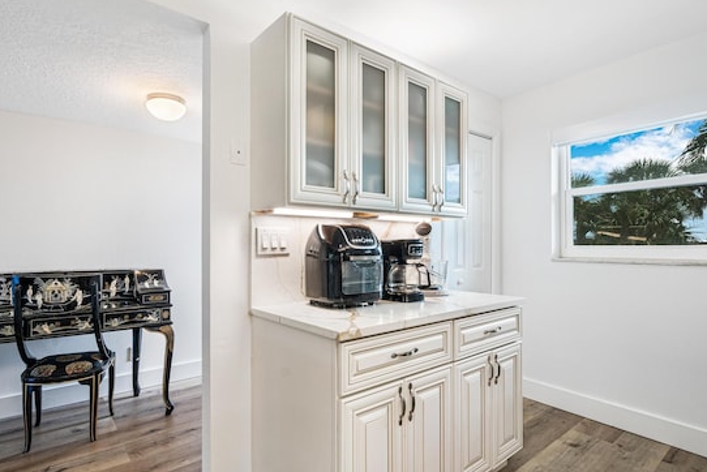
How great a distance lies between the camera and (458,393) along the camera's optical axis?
170cm

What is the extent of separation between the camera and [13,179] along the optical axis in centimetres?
272

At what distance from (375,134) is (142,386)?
2.94 meters

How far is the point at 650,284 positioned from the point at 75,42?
11.7 ft

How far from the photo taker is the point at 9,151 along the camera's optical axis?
2.71 meters

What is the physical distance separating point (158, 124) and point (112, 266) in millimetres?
1236

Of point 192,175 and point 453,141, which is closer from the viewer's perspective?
point 453,141

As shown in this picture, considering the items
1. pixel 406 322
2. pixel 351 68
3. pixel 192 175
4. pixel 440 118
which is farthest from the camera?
pixel 192 175

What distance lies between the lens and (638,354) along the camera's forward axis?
2510 mm

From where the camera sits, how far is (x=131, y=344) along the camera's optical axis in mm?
3118

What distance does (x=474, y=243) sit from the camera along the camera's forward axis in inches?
121

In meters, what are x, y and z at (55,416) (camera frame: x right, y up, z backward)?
(-2.17, -1.31, -2.62)

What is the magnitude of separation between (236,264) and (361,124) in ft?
2.82

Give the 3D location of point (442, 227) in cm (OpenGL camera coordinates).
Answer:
(64, 6, -281)

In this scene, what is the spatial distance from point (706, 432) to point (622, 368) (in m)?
0.48

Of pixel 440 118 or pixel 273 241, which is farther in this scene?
pixel 440 118

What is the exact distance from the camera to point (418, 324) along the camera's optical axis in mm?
1534

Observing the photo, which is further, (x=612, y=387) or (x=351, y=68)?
(x=612, y=387)

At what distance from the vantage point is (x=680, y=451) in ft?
7.42

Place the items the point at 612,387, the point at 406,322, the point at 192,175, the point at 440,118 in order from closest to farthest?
the point at 406,322 → the point at 440,118 → the point at 612,387 → the point at 192,175

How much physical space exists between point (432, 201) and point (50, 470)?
8.38ft

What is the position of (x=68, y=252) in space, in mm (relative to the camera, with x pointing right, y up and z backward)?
(-2245, -130, -2889)

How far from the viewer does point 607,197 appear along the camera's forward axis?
9.10 feet
